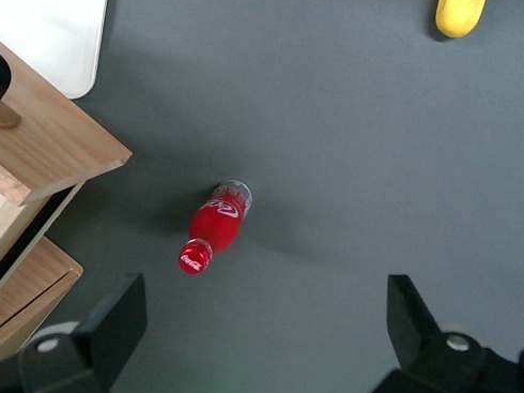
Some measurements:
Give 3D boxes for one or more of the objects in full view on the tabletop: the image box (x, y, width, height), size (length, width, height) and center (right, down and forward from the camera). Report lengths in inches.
1. red coca-cola bottle: [179, 180, 72, 94], [1.8, 1.6, 7.6], [-1.8, 0.8, 19.1] in

